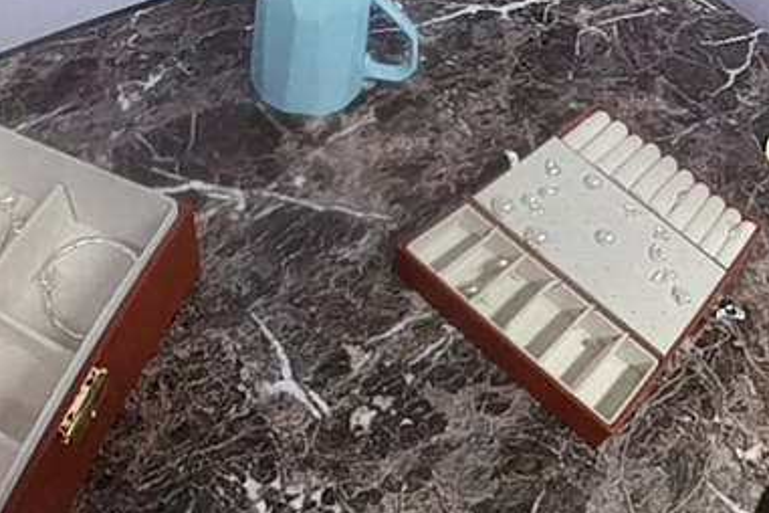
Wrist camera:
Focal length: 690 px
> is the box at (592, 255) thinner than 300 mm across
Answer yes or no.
Yes.
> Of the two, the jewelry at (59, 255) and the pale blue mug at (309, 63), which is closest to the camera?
jewelry
